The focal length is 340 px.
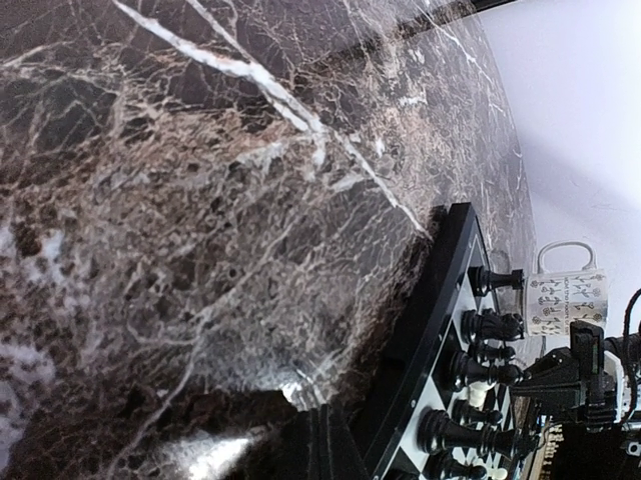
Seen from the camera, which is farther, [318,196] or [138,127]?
[318,196]

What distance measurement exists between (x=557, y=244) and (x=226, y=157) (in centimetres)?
47.8

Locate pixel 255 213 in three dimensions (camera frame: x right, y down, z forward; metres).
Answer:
(-0.015, -0.007, 0.091)

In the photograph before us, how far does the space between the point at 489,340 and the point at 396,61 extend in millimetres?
162

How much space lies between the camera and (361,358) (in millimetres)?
120

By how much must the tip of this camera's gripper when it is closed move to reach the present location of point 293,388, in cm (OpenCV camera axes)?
(-0.8, -1.1, 0.3)

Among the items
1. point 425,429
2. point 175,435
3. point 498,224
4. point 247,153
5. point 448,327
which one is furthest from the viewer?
point 498,224

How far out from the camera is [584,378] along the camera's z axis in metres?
0.230

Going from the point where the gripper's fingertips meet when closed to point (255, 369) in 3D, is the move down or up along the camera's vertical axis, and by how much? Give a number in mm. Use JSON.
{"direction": "up", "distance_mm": 20}

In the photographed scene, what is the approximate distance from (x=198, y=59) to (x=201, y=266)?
0.181ft

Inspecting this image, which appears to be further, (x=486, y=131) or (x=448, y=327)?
(x=486, y=131)

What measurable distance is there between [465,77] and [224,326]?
320mm

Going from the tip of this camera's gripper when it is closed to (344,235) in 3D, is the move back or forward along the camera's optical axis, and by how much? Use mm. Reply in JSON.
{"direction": "forward", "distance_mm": 26}

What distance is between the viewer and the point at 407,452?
0.363ft

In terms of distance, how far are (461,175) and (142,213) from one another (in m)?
0.215

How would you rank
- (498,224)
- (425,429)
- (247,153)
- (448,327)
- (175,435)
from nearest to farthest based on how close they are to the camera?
(175,435) < (247,153) < (425,429) < (448,327) < (498,224)

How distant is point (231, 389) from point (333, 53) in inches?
4.95

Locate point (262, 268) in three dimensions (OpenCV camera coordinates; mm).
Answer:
(-13, 7, 91)

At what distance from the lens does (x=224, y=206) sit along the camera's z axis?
84mm

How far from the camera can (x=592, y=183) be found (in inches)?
20.09

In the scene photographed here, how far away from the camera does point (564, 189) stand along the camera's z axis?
1.802 ft

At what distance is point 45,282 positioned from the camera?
0.051 m

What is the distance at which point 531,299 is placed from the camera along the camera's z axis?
379 millimetres

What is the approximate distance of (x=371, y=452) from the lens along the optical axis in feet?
0.321

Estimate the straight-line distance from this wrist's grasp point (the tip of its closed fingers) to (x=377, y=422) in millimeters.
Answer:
27

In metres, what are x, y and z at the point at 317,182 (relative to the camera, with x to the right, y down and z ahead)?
(0.002, -0.019, 0.111)

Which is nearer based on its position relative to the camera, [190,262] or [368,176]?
[190,262]
